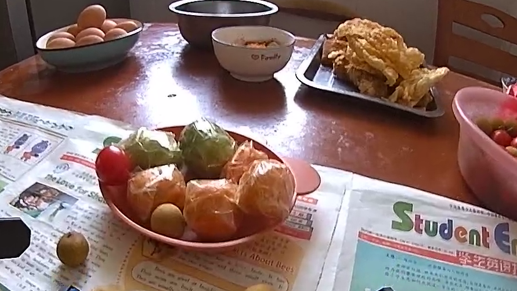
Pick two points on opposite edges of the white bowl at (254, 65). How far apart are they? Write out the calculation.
Actual size ~ 10.2 cm
Opposite edges: (214, 53), (292, 53)
Size in pixels = 292 - 214 = 78 px
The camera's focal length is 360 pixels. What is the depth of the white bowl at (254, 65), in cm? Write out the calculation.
Depth = focal length * actual size / size in pixels = 360 * 10.2 / 78 = 47.1 cm
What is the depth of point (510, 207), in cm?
24.7
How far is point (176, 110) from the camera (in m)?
0.40
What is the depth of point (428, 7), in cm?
101.0
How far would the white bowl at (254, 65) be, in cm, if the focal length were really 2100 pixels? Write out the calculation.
Depth = focal length * actual size / size in pixels = 2100 * 10.2 / 78 = 274.6 cm
